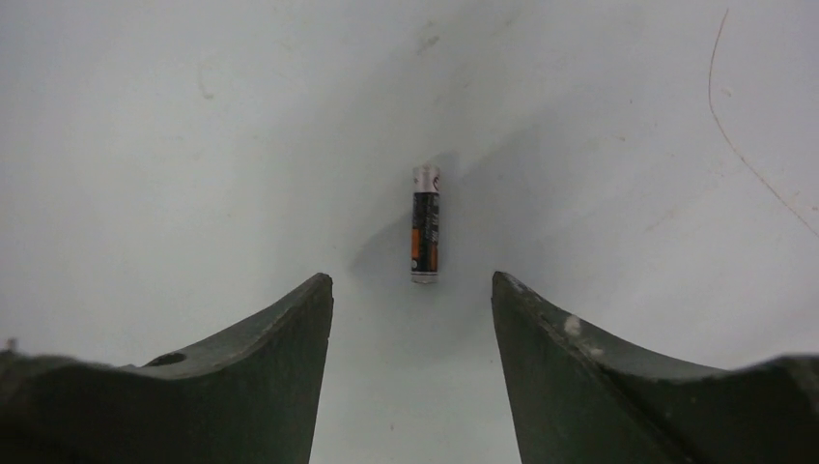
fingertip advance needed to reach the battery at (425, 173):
0.03 meters.
